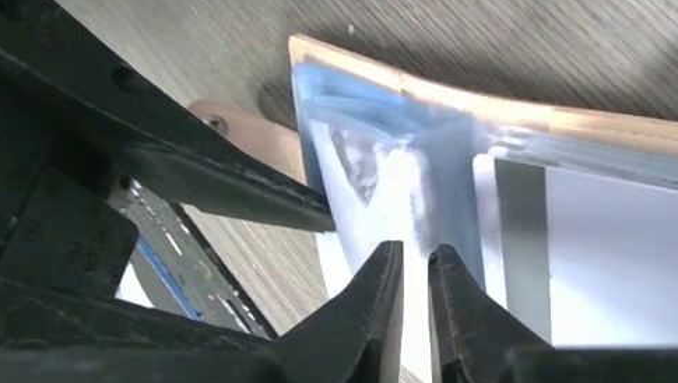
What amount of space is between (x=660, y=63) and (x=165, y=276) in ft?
1.067

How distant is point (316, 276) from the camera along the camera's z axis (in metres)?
0.260

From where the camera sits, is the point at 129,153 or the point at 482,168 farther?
the point at 129,153

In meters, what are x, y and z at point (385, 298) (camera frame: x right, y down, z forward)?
(0.009, 0.019, 0.110)

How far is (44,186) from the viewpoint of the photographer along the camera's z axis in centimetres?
18.8

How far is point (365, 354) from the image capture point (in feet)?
0.268

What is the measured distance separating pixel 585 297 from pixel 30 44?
0.151 m

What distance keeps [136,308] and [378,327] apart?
0.095 meters

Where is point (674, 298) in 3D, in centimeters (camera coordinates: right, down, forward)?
(7.5, 2.4, 12.6)

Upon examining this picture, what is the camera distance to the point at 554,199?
135mm

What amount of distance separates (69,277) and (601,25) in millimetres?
171

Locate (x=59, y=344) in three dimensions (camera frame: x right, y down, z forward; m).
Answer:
(-0.067, 0.037, 0.158)

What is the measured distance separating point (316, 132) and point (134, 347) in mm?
75

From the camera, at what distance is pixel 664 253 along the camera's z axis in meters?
0.123

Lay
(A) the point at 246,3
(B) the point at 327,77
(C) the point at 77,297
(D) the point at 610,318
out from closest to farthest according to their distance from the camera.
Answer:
1. (D) the point at 610,318
2. (C) the point at 77,297
3. (B) the point at 327,77
4. (A) the point at 246,3

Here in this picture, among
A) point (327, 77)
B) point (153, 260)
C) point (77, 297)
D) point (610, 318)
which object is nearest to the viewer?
point (610, 318)

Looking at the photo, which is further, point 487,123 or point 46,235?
point 46,235

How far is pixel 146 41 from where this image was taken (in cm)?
28.8

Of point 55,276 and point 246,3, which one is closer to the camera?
point 55,276

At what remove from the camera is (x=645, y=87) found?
125 millimetres

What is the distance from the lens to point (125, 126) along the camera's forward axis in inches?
6.99

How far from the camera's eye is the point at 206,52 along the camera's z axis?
25.4 cm

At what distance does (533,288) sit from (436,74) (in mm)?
64
